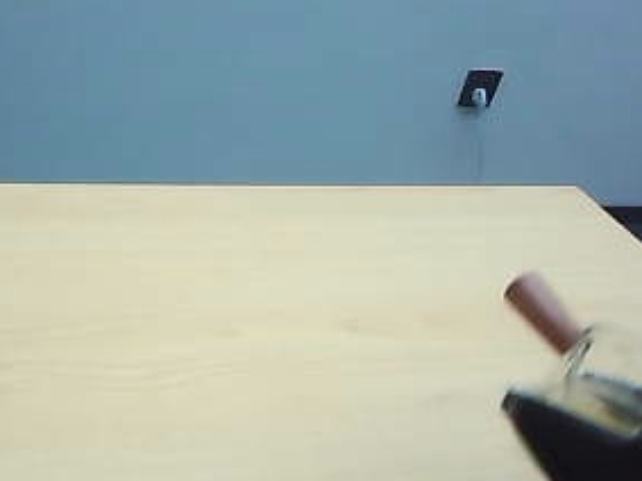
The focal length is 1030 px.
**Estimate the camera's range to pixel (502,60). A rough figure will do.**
241 cm

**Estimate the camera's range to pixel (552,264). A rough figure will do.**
87 cm

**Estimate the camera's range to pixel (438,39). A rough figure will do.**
229 cm

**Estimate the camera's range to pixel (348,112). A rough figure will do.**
230 cm

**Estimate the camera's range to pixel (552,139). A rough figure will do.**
263 cm

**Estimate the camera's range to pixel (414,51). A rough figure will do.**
228 cm

